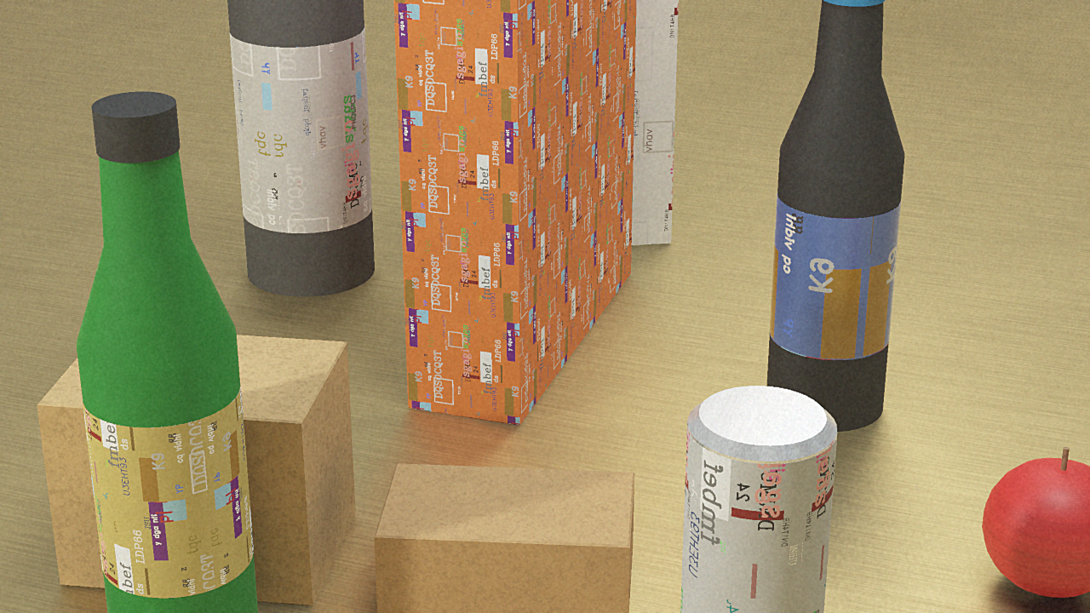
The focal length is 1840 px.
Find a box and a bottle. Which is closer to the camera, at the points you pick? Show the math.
Box: pixel (505, 541), depth ~ 75.3 cm
Bottle: pixel (161, 385), depth ~ 67.7 cm
Comparison: 67.7 < 75.3
Answer: bottle
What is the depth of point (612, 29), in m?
0.99
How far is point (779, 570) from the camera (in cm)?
64.8
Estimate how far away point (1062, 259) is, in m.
1.12
